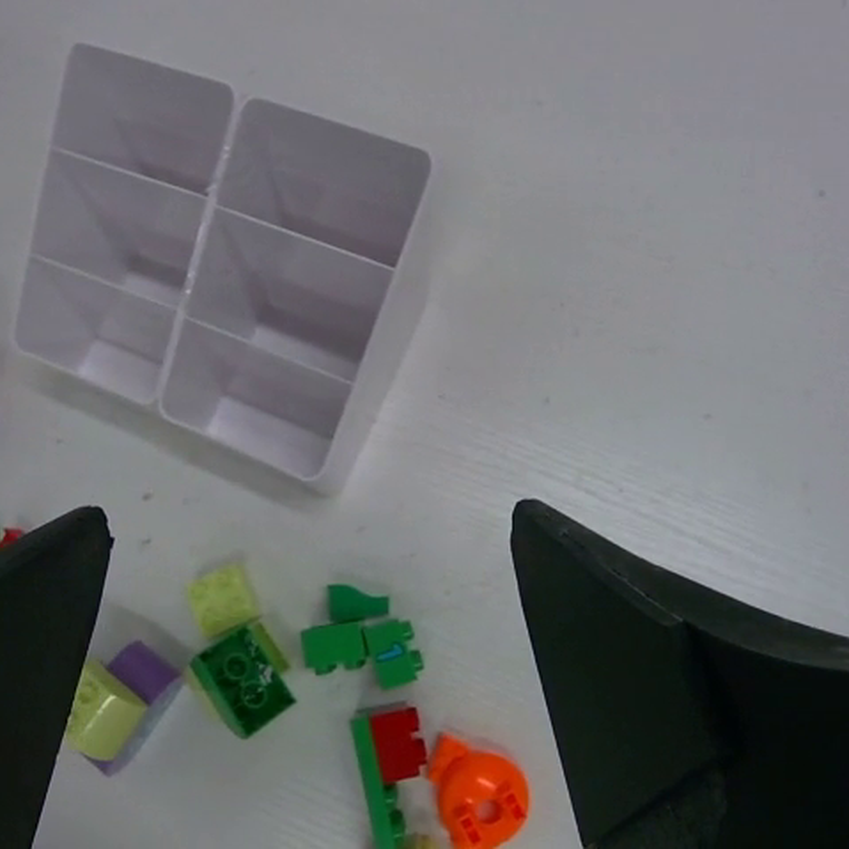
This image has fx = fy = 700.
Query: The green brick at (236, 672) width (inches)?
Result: 1.5 in
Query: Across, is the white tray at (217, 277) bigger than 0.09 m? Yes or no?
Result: yes
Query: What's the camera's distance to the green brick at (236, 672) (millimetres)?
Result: 356 mm
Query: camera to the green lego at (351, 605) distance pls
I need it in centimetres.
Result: 37.7 cm
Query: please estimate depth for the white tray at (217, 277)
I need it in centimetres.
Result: 35.9 cm
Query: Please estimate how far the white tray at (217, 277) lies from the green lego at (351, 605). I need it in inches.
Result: 7.4 in
